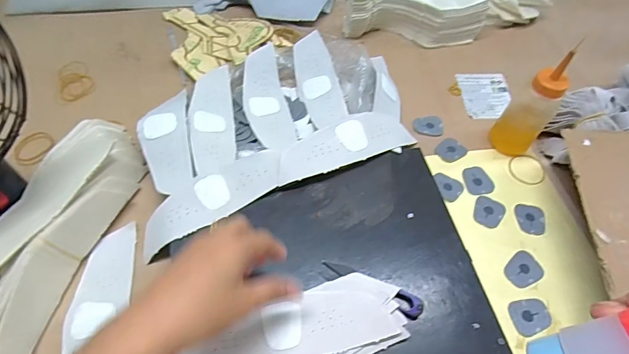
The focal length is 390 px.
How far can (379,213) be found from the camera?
0.43 metres

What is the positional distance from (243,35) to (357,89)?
0.23 m

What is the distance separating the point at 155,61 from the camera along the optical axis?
1.926ft

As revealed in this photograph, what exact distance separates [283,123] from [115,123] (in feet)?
0.70

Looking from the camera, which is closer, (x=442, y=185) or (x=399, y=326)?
(x=399, y=326)

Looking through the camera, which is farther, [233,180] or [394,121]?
[394,121]

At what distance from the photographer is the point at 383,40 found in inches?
25.02

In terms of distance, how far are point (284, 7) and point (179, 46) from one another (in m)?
0.18

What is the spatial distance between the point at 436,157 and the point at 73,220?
42.0cm

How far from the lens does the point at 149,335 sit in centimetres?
22.7

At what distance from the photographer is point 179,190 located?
432 mm

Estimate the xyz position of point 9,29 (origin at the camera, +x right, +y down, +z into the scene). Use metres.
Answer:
(-0.467, -0.226, 0.604)

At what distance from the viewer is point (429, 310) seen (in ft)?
1.23

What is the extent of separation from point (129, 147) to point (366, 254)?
315mm

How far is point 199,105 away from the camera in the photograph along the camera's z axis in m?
0.50

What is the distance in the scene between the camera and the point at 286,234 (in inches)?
16.23

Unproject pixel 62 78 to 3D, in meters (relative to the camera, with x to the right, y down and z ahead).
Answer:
(-0.354, -0.139, 0.555)

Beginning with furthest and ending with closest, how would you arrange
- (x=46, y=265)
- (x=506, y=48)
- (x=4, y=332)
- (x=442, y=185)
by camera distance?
(x=506, y=48)
(x=442, y=185)
(x=46, y=265)
(x=4, y=332)

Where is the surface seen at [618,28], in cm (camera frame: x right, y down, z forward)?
(52.6, -25.7, 68.3)

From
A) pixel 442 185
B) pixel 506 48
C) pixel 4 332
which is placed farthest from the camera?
pixel 506 48

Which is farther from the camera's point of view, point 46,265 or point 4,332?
point 46,265

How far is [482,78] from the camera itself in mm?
589

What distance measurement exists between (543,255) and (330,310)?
251 mm
